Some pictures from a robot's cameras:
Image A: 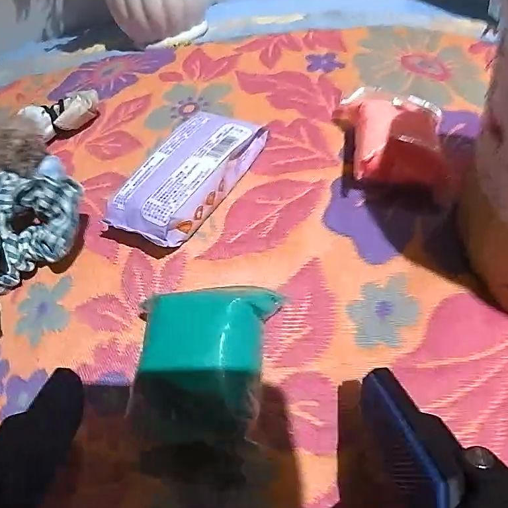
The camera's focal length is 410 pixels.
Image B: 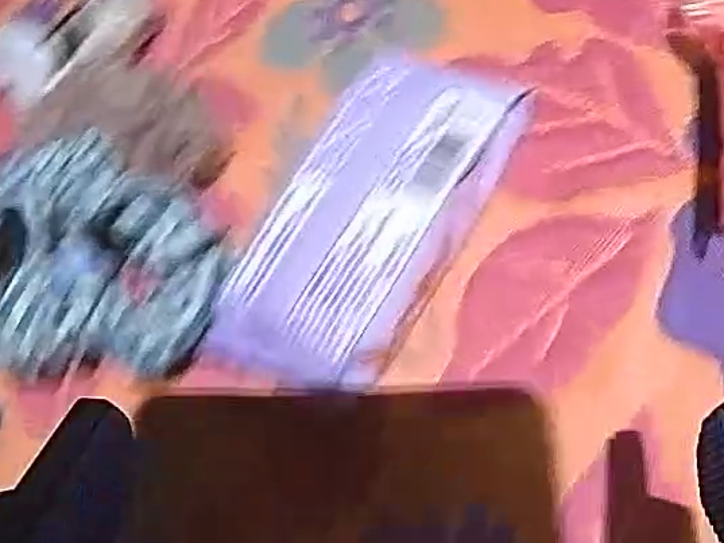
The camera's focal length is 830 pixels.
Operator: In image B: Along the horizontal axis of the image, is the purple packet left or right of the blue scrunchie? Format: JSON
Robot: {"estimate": "right"}
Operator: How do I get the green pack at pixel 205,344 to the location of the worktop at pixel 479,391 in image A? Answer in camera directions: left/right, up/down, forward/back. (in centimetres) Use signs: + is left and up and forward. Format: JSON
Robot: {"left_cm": -9.3, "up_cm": -2.0, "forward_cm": -0.2}
